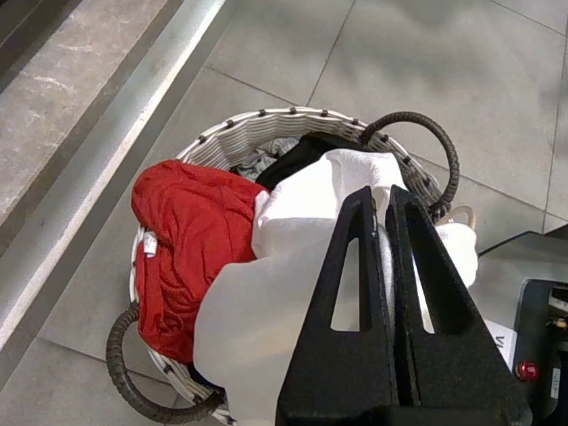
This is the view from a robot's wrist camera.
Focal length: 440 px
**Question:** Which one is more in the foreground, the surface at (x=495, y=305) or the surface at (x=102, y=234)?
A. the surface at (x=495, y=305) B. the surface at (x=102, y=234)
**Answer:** A

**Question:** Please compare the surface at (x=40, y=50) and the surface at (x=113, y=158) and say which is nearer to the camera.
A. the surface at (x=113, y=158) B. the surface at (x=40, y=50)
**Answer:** B

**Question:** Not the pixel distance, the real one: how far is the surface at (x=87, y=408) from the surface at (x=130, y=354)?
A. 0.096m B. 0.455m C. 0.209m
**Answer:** A

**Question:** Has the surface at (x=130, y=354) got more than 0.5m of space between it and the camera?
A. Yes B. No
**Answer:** A

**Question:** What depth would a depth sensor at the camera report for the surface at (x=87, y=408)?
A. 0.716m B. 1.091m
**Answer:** A

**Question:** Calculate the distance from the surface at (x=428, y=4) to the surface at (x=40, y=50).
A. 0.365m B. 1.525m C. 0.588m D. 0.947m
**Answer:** D

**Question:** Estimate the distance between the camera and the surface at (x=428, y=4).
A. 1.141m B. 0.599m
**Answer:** A

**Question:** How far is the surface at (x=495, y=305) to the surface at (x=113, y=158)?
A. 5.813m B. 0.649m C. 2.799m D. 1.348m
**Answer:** B

